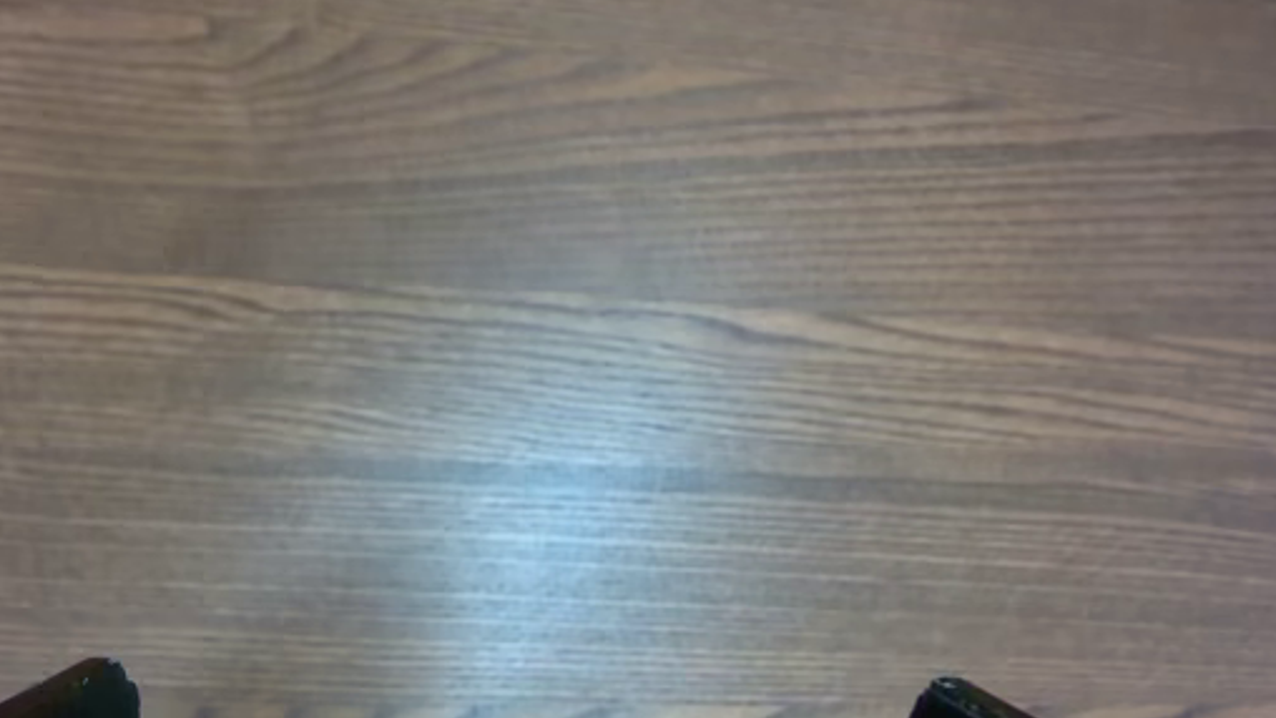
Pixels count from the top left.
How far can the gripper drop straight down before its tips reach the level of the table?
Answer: 8.3 inches
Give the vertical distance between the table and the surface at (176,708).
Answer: 0.0 inches
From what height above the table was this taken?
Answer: 12.3 inches
